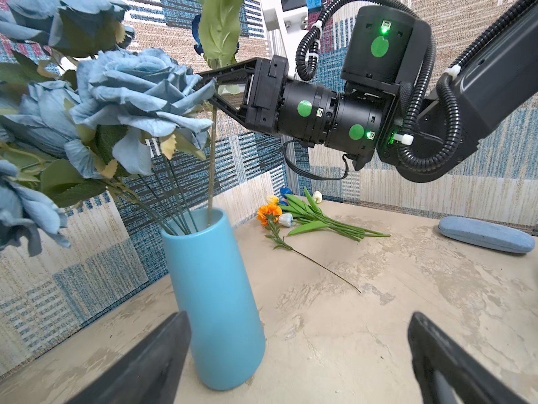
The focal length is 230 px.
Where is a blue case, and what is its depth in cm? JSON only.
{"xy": [485, 238], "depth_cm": 46.9}
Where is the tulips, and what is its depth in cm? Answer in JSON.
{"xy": [318, 221], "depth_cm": 63.4}
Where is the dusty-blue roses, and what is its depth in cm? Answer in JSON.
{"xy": [140, 91], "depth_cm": 15.9}
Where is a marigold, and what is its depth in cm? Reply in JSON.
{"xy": [269, 212], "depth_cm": 67.8}
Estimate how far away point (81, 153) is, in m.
0.18
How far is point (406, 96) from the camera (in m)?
0.21
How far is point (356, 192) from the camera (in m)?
0.79
